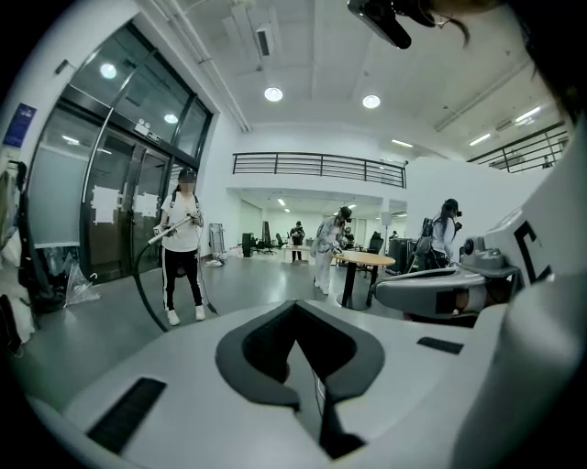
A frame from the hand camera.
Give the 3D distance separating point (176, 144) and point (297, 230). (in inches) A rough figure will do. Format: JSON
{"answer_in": 178}
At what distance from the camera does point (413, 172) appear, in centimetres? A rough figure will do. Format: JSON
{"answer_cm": 351}
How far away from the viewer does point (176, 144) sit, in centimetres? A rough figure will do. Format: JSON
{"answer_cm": 231}
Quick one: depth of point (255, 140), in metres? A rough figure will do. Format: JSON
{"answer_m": 4.39}
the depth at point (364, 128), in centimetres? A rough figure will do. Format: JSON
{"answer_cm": 399}
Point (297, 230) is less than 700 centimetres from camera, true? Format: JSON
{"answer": true}
